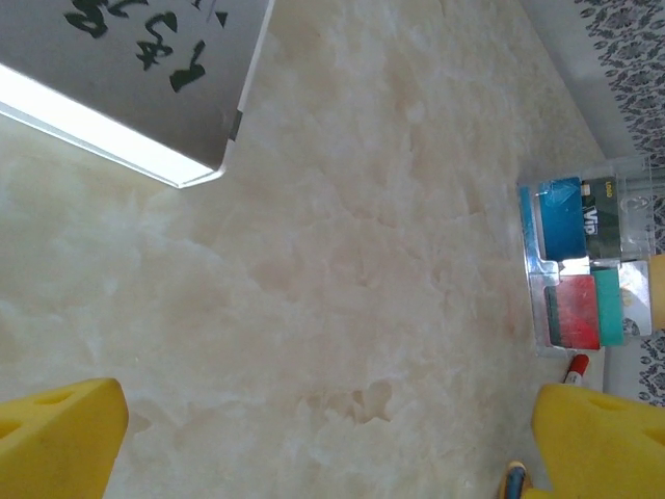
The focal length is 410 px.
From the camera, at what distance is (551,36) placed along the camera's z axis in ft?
1.655

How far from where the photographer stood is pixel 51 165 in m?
0.143

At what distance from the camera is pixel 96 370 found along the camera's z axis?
15.2cm

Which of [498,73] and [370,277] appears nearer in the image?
[370,277]

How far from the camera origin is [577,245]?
1.370 feet

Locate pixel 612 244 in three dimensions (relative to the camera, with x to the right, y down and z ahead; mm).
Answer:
(298, -8, 420)

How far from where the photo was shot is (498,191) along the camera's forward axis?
0.393 m

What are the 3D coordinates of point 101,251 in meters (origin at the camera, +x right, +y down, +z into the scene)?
(-0.085, -0.001, 0.154)

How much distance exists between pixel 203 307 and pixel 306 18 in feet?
0.548

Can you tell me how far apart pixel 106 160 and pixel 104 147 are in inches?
0.51

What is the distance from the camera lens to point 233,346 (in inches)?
7.59

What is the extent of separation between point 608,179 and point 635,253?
3.46 inches

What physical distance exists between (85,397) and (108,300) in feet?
0.278

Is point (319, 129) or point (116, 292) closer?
point (116, 292)

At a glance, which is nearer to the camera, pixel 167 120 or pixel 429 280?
pixel 167 120

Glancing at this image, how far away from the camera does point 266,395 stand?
0.674 feet

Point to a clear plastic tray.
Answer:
[534, 312]

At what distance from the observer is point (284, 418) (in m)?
0.213
